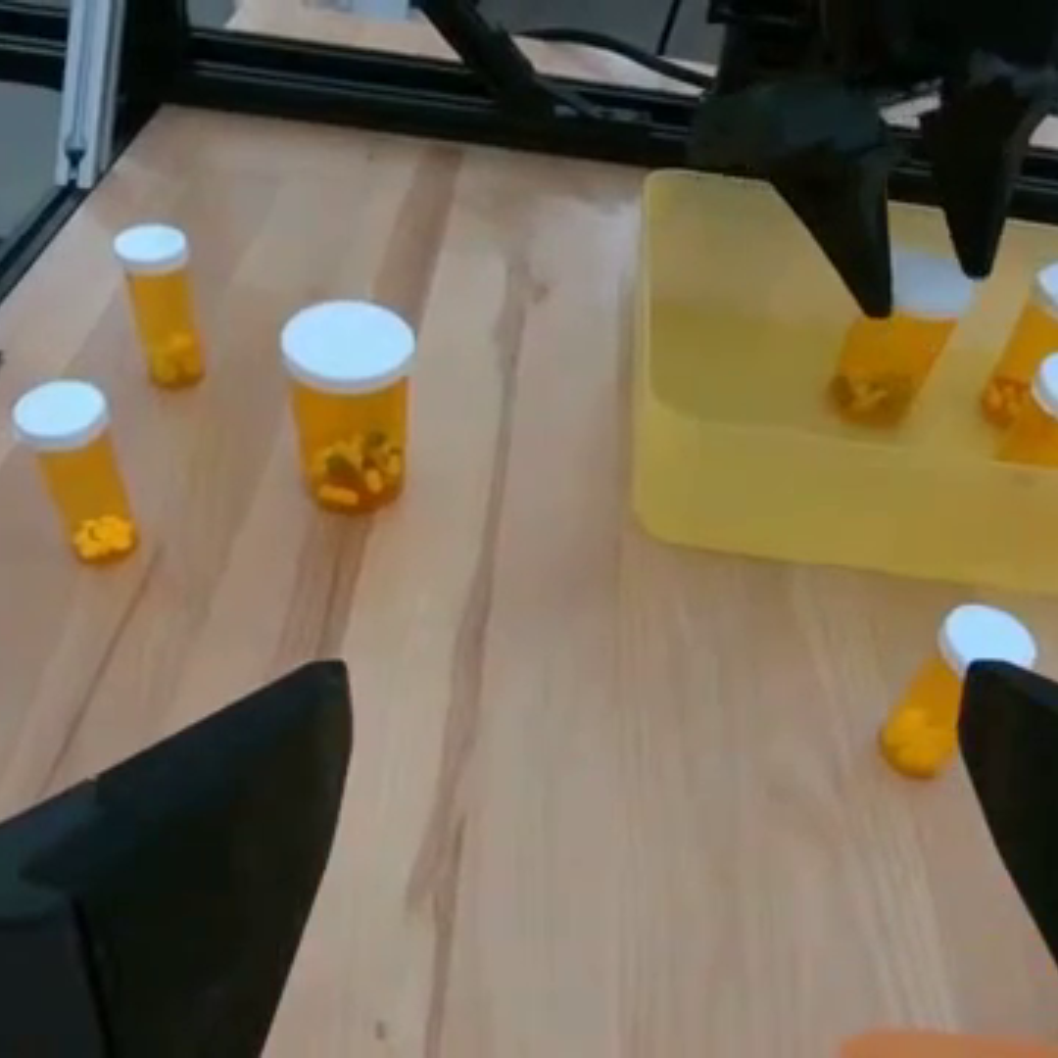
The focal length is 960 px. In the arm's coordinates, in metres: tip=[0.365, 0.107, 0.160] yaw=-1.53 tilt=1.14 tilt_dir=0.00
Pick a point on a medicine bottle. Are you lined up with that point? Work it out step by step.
Medicine bottle: pixel (345, 339)
Going straight down, the gripper lands: below the image
Error right in the image ≈ -0.077 m
Error up in the image ≈ 0.209 m
Image right, in the arm's axes = (cos(yaw), sin(yaw)) = (cos(-1.53), sin(-1.53)) = (0.041, -0.999)
Image up, in the arm's axes = (-sin(yaw), cos(yaw)) = (0.999, 0.041)
Move = error right * image right + error up * image up = -0.077 * (0.041, -0.999) + 0.209 * (0.999, 0.041) = (0.206, 0.085) m
Target = tip + move = (0.365, 0.107) + (0.206, 0.085) = (0.571, 0.192) m
Distance to move = sqrt(0.206^2 + 0.085^2) = 0.223 m
Lined up (within 0.02 m)? 0.223 >= 0.02, so no
